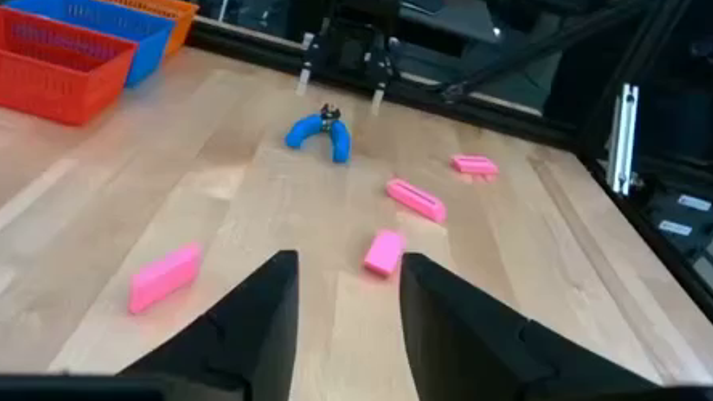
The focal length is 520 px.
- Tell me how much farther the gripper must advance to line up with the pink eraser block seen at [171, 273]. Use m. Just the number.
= 0.179
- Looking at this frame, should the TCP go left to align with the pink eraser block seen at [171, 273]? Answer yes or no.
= Yes.
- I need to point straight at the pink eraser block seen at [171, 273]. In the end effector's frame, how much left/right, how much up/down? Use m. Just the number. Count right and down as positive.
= -0.088, 0.102
